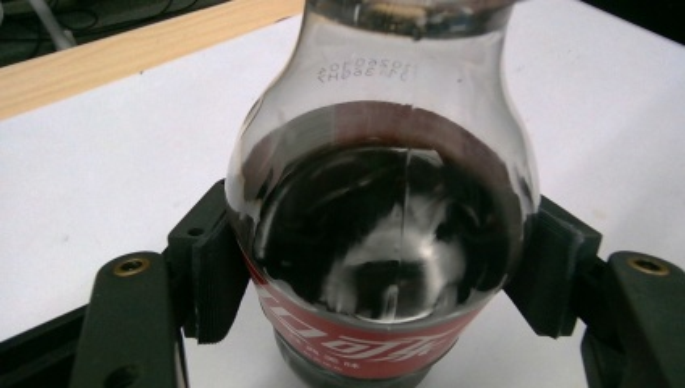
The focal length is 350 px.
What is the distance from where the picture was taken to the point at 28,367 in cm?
6.1

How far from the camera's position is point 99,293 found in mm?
63

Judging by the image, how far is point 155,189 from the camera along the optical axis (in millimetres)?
187

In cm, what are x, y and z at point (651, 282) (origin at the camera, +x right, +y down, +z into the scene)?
(5.6, 1.6, 6.3)

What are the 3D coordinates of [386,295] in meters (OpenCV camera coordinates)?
(0.009, 0.019, 0.065)

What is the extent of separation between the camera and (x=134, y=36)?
1.001ft

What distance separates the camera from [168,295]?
0.06 m

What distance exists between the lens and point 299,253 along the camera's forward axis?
0.07 metres

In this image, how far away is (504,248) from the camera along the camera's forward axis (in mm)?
69

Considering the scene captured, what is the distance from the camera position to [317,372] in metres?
0.09

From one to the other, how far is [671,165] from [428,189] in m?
0.25

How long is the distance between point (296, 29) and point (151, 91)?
124mm

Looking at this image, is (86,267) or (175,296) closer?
(175,296)

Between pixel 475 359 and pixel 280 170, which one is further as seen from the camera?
pixel 475 359

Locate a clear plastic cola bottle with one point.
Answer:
(380, 227)

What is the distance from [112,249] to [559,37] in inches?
14.54

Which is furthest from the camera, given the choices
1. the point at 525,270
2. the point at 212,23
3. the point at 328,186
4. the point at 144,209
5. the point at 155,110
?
the point at 212,23

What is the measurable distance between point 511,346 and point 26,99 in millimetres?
338
